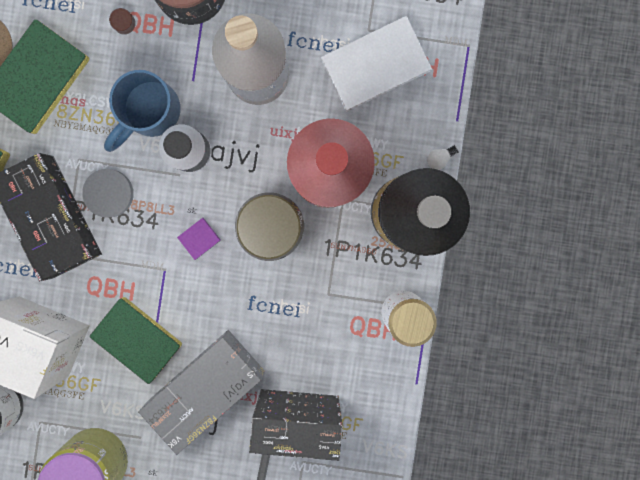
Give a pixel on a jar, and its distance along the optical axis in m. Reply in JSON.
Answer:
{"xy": [269, 226], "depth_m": 1.205}

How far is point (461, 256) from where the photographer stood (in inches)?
83.71

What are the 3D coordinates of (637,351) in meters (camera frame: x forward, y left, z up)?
(2.132, -0.625, -0.219)

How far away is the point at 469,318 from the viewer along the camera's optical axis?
2.129 meters

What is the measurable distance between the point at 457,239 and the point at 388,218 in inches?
2.84

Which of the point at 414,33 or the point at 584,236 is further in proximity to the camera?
the point at 584,236

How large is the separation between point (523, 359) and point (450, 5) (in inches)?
39.41

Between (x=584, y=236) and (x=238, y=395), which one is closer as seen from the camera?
(x=238, y=395)

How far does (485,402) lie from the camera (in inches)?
83.99

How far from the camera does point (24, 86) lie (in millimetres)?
1282

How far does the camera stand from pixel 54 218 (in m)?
1.245

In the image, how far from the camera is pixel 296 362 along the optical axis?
4.331ft

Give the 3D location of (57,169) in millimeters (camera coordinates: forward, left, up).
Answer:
(1297, 314, 84)

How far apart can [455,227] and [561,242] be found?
1.122 metres

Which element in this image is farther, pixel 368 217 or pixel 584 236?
pixel 584 236

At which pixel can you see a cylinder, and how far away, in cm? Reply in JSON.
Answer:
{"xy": [122, 21], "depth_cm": 128.3}

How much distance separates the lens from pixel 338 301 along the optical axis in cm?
131.9

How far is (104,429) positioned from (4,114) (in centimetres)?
39.6

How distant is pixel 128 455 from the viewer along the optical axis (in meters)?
1.322
